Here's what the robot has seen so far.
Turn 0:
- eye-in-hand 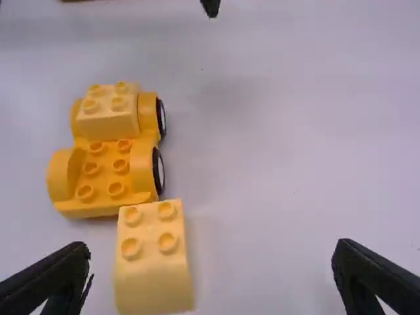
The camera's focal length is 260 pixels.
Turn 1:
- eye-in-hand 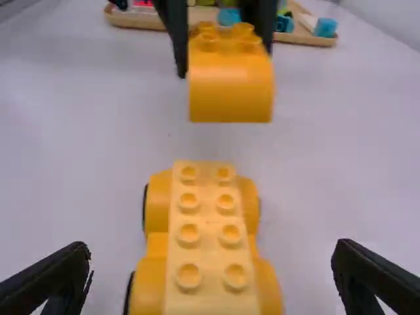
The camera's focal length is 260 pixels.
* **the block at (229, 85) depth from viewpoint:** 9.3 cm
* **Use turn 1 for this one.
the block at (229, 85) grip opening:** 3.1 cm
